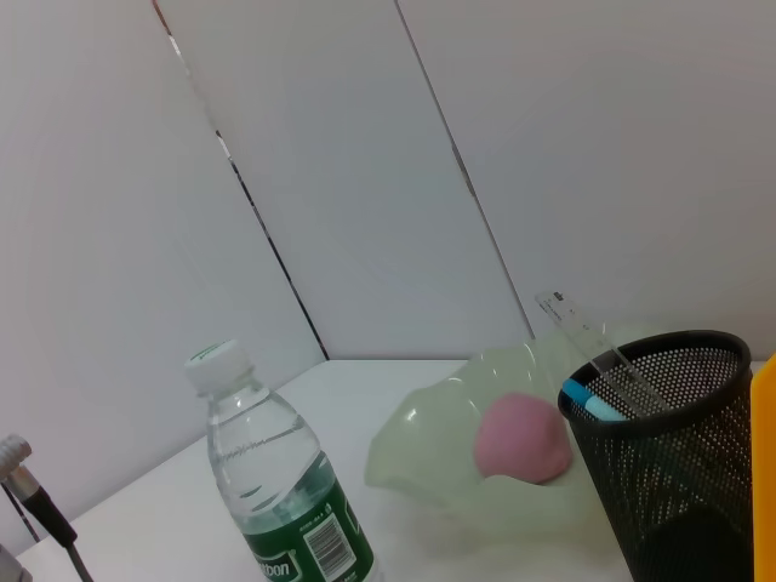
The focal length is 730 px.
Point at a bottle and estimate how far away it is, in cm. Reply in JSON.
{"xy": [275, 479], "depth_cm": 38.7}
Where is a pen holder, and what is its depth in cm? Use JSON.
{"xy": [669, 469], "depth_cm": 30.3}
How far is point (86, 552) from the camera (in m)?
0.707
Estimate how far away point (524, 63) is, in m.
0.550
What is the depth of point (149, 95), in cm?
89.3
